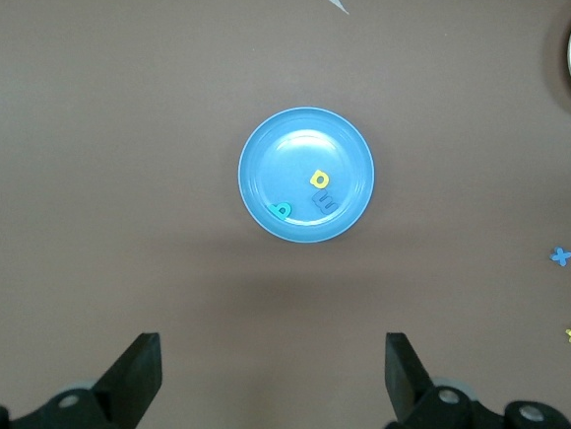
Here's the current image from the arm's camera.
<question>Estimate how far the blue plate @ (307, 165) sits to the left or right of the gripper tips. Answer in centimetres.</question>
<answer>Probably 2.3 centimetres right.</answer>
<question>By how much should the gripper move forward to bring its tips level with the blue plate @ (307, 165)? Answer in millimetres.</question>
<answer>414 millimetres forward.</answer>
